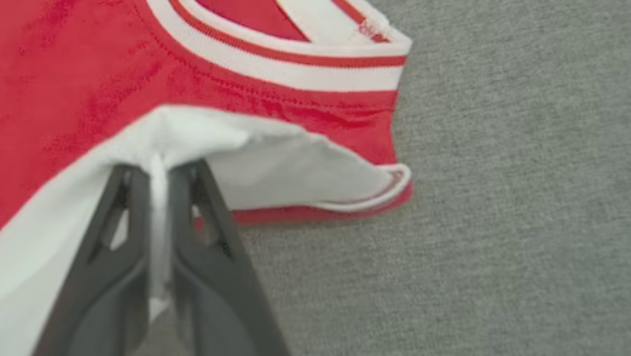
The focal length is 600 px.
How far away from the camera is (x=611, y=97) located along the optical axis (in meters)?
0.224

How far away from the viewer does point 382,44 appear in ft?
0.708

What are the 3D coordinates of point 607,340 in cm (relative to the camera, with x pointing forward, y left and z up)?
(20.5, -8.1, -4.6)

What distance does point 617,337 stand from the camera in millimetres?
206

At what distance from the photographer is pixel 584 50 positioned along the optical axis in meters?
0.227

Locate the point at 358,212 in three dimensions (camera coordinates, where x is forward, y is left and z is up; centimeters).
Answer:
(20.6, -1.3, -1.1)

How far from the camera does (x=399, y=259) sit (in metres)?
0.204

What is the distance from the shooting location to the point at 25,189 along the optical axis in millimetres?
194

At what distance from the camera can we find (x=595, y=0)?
0.233m

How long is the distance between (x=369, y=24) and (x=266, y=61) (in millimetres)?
39

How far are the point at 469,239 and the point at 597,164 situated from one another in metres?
0.047

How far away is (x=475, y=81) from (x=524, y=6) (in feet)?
0.112

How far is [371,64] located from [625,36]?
0.084 m

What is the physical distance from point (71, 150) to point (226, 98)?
0.190 ft

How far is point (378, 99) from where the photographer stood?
21.1 centimetres

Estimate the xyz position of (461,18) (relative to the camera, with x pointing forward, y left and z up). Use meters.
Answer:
(0.227, -0.049, 0.056)

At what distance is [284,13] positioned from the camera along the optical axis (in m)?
0.220
